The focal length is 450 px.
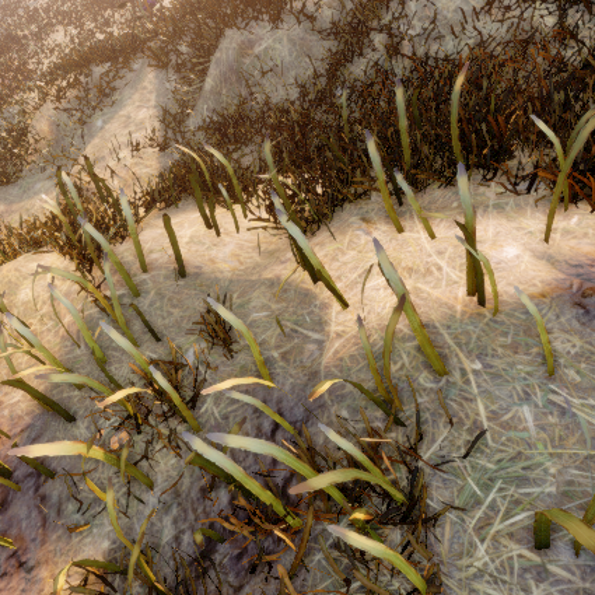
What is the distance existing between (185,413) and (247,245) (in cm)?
250

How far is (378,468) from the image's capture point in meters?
2.40

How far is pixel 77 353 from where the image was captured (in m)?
4.17

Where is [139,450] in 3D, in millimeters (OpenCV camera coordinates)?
(-1181, 1117, 3232)

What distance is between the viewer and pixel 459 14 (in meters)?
6.20

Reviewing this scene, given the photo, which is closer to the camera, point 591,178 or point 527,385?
point 527,385

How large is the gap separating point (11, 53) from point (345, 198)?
44.9 feet

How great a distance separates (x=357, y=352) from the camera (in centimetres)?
329

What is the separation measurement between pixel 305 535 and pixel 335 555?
0.28 meters

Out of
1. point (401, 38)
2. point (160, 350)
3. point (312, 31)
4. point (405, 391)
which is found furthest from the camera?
point (312, 31)

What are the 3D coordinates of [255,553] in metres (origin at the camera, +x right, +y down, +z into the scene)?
(-0.27, 1.48, 2.67)

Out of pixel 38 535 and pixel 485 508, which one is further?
pixel 38 535

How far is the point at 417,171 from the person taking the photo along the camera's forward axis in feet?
13.8

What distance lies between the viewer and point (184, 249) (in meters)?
5.03

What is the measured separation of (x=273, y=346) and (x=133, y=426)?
125 cm

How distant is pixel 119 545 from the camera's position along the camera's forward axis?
2851 millimetres

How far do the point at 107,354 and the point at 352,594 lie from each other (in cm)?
285

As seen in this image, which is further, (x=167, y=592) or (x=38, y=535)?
(x=38, y=535)

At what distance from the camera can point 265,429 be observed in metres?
3.15

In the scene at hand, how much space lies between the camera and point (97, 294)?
12.6ft

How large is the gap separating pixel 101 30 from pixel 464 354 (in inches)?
562

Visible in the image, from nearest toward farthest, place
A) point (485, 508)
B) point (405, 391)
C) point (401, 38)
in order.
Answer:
point (485, 508) < point (405, 391) < point (401, 38)

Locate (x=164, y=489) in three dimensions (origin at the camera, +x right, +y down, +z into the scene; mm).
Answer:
(-921, 1296, 3017)
